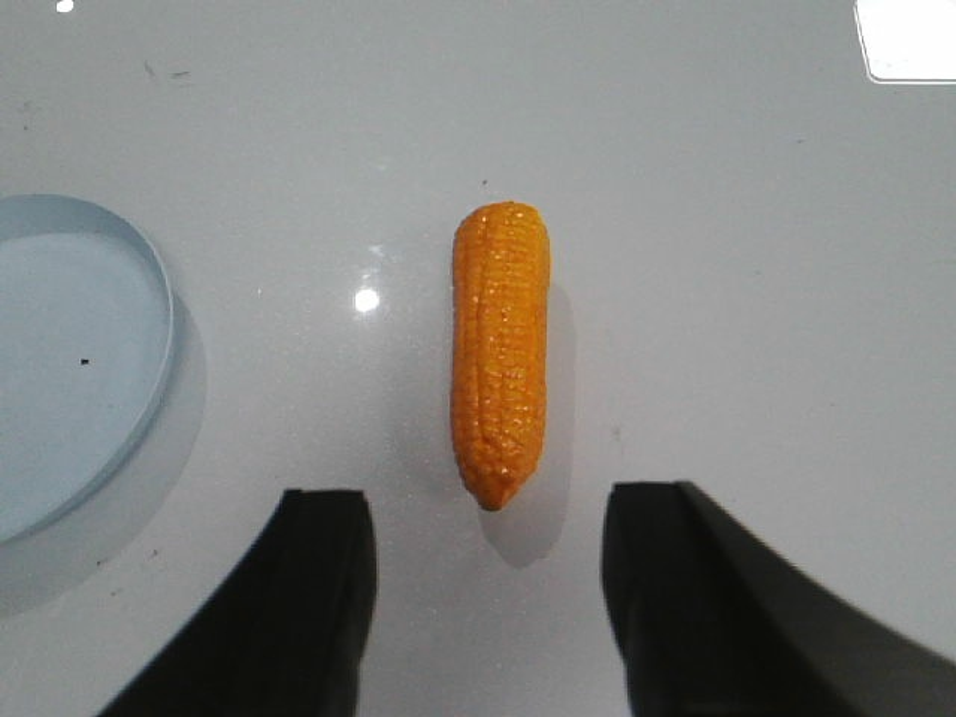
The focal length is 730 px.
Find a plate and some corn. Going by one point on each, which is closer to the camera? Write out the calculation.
Plate: pixel (87, 327), depth ~ 36.1 cm
Corn: pixel (502, 254), depth ~ 31.2 cm
Depths: 31.2 < 36.1
Closer to the camera: corn
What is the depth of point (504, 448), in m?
0.282
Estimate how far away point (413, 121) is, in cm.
40.9
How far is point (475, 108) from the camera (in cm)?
41.1
